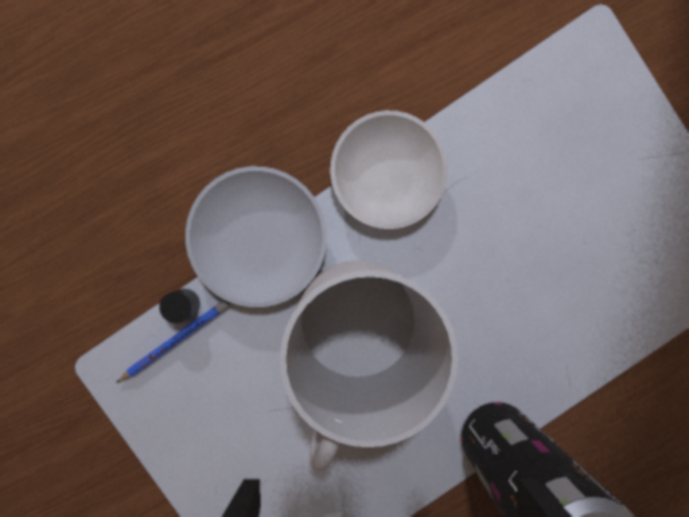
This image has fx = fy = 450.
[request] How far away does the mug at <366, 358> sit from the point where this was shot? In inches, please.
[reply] around 13.1 inches
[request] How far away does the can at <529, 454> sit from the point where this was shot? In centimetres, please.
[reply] around 25.7 centimetres
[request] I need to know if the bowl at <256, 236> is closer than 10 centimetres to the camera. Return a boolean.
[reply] false
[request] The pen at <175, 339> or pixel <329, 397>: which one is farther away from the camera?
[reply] the pen at <175, 339>
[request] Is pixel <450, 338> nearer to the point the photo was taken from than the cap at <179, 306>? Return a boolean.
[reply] true
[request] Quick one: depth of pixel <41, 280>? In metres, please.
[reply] around 0.329 metres
